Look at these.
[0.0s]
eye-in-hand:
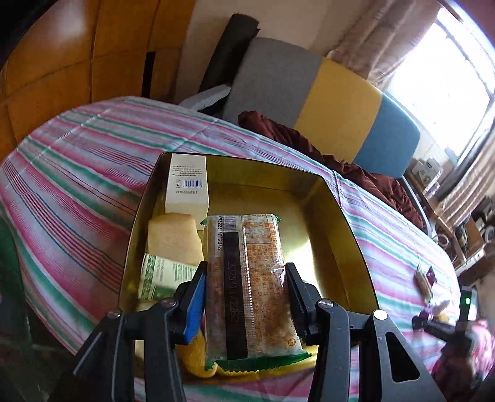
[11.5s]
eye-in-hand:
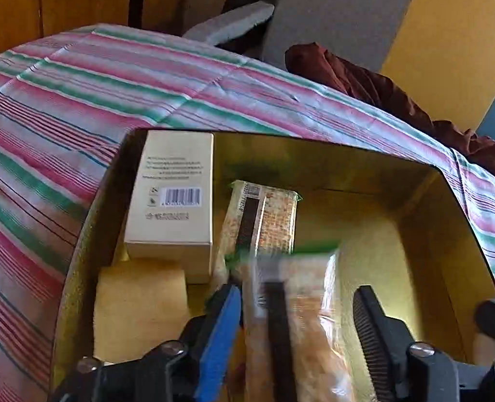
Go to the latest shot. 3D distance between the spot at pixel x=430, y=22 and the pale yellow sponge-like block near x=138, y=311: 96.2 cm
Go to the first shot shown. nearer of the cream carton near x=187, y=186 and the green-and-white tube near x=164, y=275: The green-and-white tube
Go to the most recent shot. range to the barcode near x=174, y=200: 17.4 cm
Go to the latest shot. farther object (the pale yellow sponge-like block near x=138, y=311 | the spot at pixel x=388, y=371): The pale yellow sponge-like block near x=138, y=311
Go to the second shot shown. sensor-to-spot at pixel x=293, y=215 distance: 22.2 cm
